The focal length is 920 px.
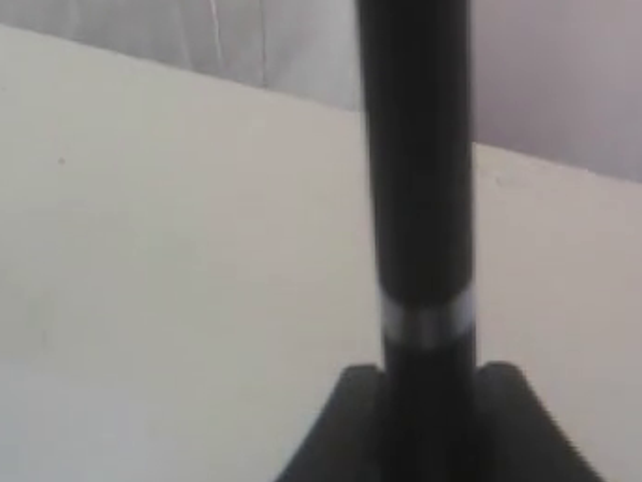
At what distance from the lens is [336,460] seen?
0.310 feet

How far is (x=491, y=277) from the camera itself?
0.548 meters

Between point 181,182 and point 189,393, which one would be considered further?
point 181,182

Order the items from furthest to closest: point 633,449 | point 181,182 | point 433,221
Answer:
point 181,182, point 633,449, point 433,221

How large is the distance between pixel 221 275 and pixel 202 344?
5.8 centimetres

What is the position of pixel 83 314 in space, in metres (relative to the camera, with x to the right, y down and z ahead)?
(-0.133, 0.041, 0.542)

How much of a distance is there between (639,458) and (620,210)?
0.665 ft

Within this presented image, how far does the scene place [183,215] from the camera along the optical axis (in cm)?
61.0

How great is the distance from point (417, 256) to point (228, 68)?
0.774m

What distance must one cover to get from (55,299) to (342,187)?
19.5 cm

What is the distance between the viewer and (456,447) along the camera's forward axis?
10.0cm

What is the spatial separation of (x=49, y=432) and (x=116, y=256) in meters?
0.134

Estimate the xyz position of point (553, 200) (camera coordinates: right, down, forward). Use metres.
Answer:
(0.156, -0.027, 0.604)

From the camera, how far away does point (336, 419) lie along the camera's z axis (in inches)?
4.09

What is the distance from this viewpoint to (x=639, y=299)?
1.729ft

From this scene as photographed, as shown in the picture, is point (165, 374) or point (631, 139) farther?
point (631, 139)

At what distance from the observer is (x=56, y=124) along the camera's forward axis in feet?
2.315

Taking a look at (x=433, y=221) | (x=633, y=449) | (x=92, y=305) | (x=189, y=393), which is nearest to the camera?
(x=433, y=221)

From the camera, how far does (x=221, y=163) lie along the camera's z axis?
657 mm

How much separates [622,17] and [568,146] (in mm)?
117

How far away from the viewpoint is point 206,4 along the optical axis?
0.812 meters

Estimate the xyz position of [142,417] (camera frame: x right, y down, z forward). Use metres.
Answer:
(-0.088, 0.088, 0.480)
